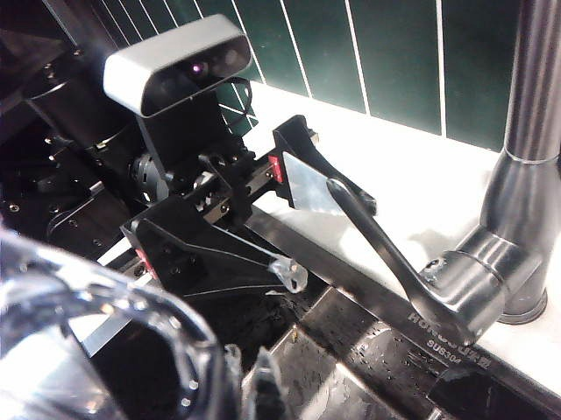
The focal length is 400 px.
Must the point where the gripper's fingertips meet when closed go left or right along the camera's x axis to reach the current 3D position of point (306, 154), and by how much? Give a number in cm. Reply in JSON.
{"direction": "right", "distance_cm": 2.2}

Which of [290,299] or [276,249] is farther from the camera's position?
[290,299]

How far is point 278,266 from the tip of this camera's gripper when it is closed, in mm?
86

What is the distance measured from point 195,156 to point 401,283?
14.3 centimetres

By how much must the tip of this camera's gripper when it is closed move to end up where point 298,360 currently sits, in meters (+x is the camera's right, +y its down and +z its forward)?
(0.025, 0.158, 0.416)

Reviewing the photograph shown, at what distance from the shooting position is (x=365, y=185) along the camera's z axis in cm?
40.3

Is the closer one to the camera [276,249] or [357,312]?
[357,312]

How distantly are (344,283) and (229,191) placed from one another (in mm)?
142

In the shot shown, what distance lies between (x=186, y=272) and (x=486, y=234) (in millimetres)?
169

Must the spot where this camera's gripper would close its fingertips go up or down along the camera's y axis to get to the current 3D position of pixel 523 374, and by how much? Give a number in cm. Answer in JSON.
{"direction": "down", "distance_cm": 6.6}

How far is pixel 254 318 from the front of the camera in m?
0.492

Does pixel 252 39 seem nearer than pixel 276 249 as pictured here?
No

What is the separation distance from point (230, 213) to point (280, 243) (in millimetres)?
137

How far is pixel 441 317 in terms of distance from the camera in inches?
8.21

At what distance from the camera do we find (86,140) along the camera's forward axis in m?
0.259

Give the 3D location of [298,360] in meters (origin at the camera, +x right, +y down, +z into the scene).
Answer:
(0.017, 0.194, 0.513)

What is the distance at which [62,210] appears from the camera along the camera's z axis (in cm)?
27.5

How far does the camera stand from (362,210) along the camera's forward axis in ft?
0.687

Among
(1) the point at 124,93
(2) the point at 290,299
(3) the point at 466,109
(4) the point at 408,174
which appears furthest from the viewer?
(2) the point at 290,299

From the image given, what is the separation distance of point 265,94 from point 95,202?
0.895 ft

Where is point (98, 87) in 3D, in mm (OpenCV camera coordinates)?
(-115, -75, 247)

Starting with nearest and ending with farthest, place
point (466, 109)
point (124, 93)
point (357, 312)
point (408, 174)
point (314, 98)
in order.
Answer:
1. point (124, 93)
2. point (466, 109)
3. point (357, 312)
4. point (408, 174)
5. point (314, 98)

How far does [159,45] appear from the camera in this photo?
0.185m

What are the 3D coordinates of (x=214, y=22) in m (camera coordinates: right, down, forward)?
(-0.036, -0.094, 0.201)

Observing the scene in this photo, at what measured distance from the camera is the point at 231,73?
21.7cm

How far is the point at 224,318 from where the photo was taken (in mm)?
461
